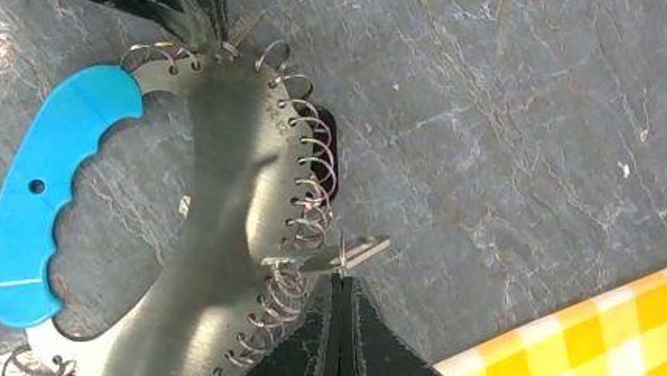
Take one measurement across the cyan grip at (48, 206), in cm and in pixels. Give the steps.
Physical size ≈ 11.6 cm
Endpoints: (0, 322), (107, 66)
Size in pixels = √((107 - 0)² + (322 - 66)²) = 277 px
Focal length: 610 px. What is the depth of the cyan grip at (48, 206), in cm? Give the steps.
Depth = focal length × physical size / size in pixels = 610 × 11.6 / 277 = 25.5 cm
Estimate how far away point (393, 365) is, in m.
0.09
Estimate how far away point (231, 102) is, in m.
0.28
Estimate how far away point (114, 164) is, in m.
0.27
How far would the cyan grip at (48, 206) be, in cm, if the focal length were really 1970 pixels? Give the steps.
Depth = focal length × physical size / size in pixels = 1970 × 11.6 / 277 = 82.5 cm
